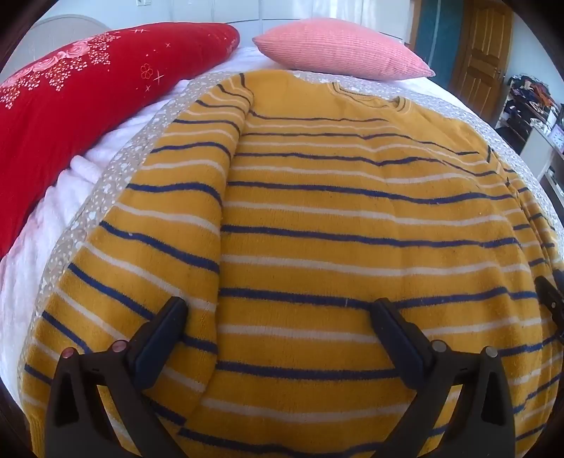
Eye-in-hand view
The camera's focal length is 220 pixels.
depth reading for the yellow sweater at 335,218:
13.1 centimeters
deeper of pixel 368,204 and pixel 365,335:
pixel 368,204
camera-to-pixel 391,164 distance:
16.1 centimeters
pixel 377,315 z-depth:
8.9 centimeters
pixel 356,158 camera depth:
16.7 centimeters
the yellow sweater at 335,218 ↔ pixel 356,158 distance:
7.3 centimeters
